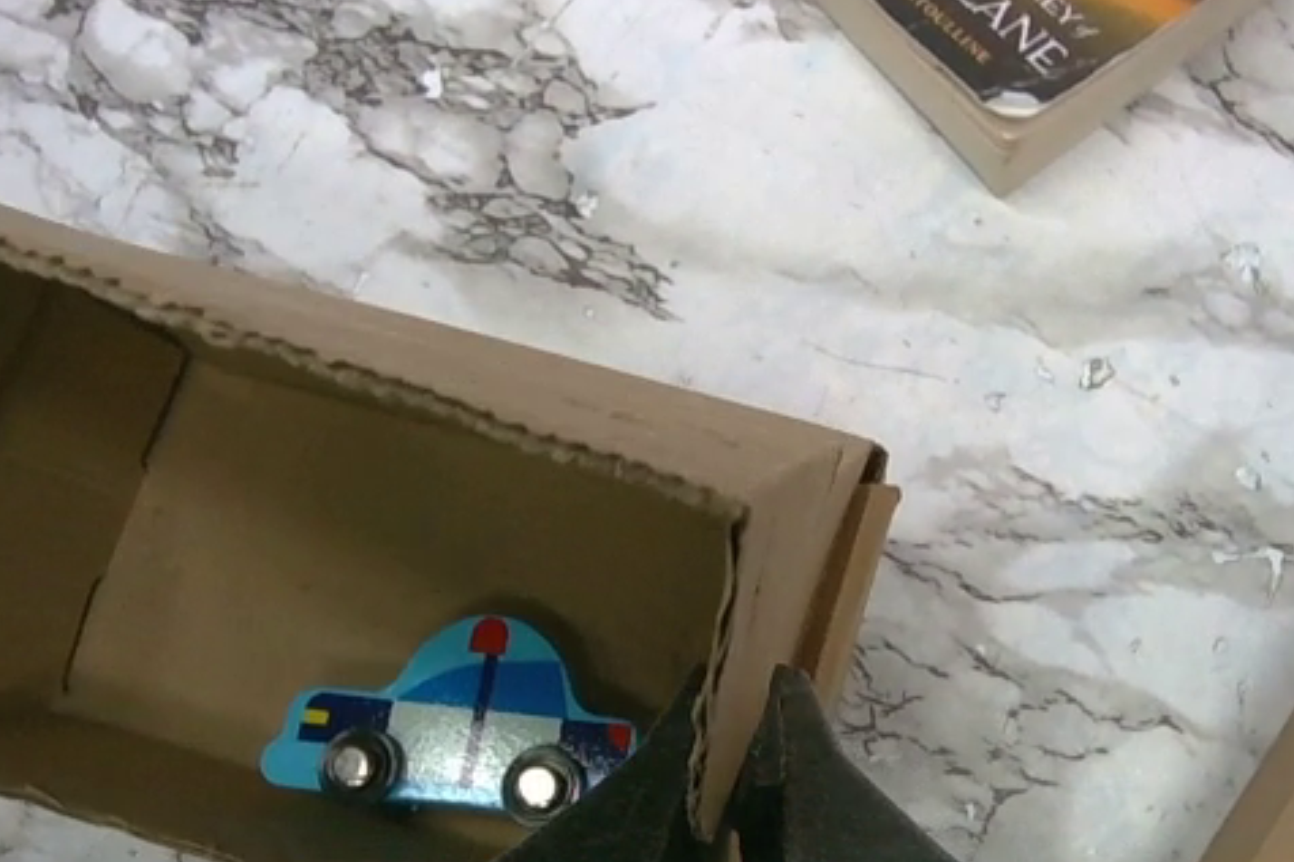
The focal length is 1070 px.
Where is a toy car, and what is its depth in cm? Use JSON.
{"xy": [482, 724], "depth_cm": 22.0}
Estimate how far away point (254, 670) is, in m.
0.24
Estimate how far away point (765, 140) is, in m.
0.27
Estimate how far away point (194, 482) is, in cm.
25.2
